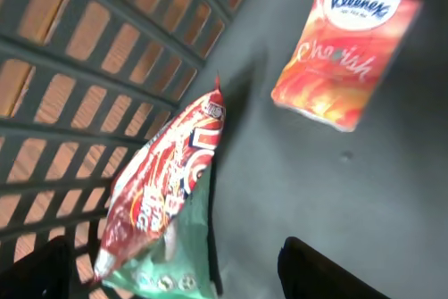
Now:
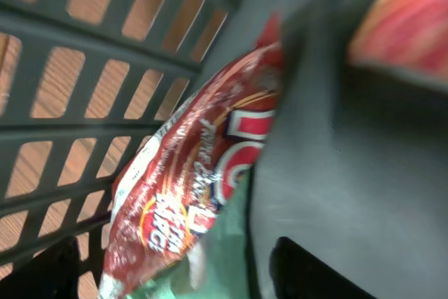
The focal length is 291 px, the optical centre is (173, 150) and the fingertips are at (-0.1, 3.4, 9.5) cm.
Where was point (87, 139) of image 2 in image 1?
[98, 146]
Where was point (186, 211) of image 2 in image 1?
[164, 199]
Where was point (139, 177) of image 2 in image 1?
[133, 174]
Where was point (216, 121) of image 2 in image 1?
[184, 135]
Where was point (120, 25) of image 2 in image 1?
[129, 74]
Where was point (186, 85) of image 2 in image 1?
[168, 115]
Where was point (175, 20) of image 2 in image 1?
[162, 72]
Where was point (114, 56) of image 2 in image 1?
[122, 93]
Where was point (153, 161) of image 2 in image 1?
[143, 162]
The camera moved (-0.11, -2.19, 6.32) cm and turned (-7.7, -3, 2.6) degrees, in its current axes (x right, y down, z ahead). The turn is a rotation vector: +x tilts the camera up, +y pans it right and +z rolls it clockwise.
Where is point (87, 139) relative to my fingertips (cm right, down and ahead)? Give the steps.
In image 1: (98, 146)
Lens distortion: small
With the camera's turn undone = (98, 146) rotated by (7.7, 3, -2.6) degrees = (112, 110)
Parallax in y = 110 − 139 = -29 px
Pixels from centre = 110 − 150 = -40 px
Depth = (focal length × move down − pixels from centre × move ahead) ÷ parallax = (291 × (-2.19) − (-40) × 6.32) ÷ (-29) = (-637.29 − (-252.8)) ÷ (-29) = -384.49 ÷ (-29) = 13.3 cm
Right of the camera = (x − centre x) × depth ÷ focal length = (87 − 173) × 13.3 ÷ 291 = -3.9 cm
Down from the camera = (y − centre y) × depth ÷ focal length = (139 − 150) × 13.3 ÷ 291 = -0.5 cm
From the fingertips = (right, down, depth) − fingertips = (-3.9, -0.5, 13.3) − (-0.1, 3.4, 9.5) = (-3.8, -3.9, 3.8) cm
Would the fingertips close on that exact spot? no
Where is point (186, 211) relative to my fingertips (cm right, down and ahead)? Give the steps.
In image 1: (164, 199)
Lens distortion: small
With the camera's turn undone = (164, 199) rotated by (7.7, 3, -2.6) degrees = (181, 159)
Parallax in y = 159 − 211 = -52 px
Pixels from centre = 159 − 150 = 9 px
Depth = (focal length × move down − pixels from centre × move ahead) ÷ parallax = (291 × (-2.19) − 9 × 6.32) ÷ (-52) = (-637.29 − 56.88) ÷ (-52) = -694.17 ÷ (-52) = 13.3 cm
Right of the camera = (x − centre x) × depth ÷ focal length = (186 − 173) × 13.3 ÷ 291 = 0.6 cm
Down from the camera = (y − centre y) × depth ÷ focal length = (211 − 150) × 13.3 ÷ 291 = 2.8 cm
From the fingertips = (right, down, depth) − fingertips = (0.6, 2.8, 13.3) − (-0.1, 3.4, 9.5) = (0.7, -0.6, 3.8) cm
Would the fingertips close on that exact spot? no
